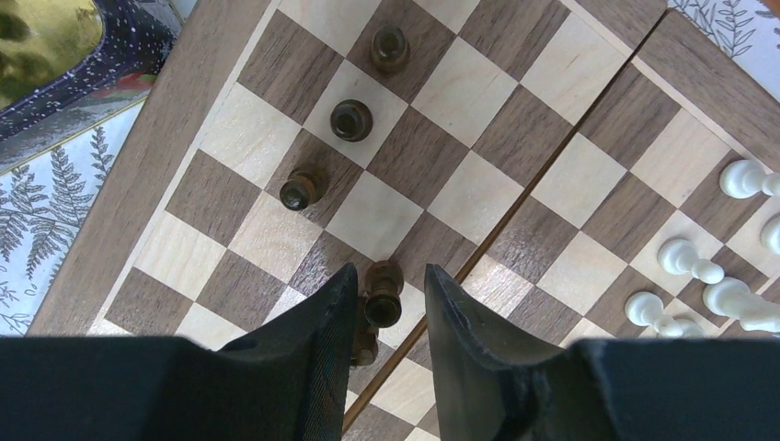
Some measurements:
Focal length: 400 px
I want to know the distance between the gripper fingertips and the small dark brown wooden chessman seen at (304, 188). About 0.045 m
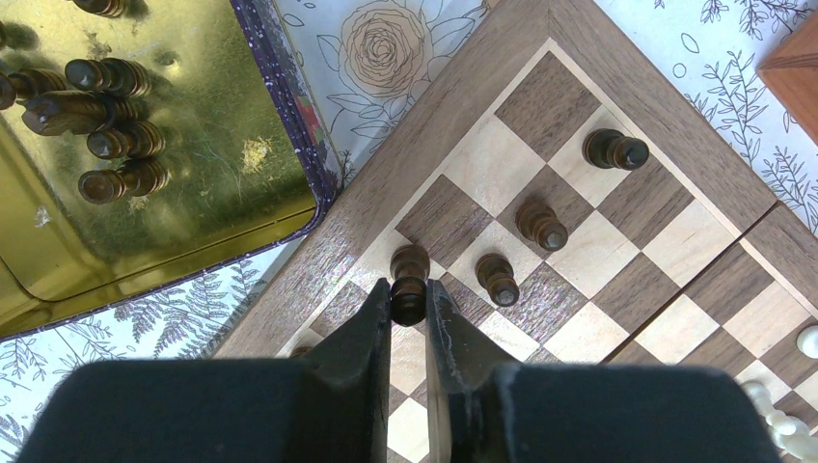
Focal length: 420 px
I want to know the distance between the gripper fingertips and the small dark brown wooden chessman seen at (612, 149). About 0.087 m
